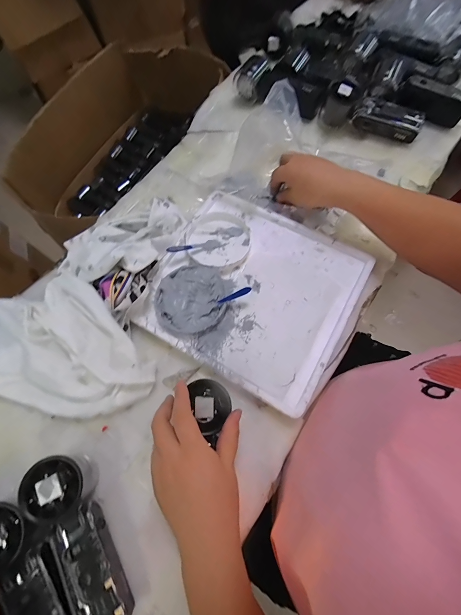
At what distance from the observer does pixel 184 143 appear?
1.786 ft

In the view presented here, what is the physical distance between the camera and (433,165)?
46.0 centimetres

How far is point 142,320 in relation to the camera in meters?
0.378

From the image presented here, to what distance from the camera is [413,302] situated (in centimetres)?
103.6

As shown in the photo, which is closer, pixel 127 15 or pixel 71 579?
pixel 71 579

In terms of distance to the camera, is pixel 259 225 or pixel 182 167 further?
pixel 182 167

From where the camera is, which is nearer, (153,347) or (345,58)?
(153,347)

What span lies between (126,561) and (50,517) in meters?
0.095

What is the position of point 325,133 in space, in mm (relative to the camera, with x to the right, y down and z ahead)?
(172, -313, 498)

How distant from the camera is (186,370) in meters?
0.367

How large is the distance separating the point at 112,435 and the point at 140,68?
103.3cm

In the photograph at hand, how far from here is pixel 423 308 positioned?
3.392 ft

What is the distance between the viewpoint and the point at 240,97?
1.744 ft

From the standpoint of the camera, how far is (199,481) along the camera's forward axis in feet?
0.789

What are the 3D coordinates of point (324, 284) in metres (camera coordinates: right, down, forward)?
(0.132, -0.033, 0.389)

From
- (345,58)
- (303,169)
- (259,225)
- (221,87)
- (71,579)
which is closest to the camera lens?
(71,579)

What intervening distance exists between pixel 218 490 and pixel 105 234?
35.5 cm

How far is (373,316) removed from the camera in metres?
1.126

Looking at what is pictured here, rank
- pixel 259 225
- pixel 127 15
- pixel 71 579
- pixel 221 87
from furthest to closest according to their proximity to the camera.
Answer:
1. pixel 127 15
2. pixel 221 87
3. pixel 259 225
4. pixel 71 579

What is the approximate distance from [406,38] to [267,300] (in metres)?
0.532

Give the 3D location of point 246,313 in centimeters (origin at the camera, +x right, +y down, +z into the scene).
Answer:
(2.3, 0.8, 38.1)

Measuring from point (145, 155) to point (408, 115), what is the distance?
78.4 cm

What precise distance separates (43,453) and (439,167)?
0.712 meters
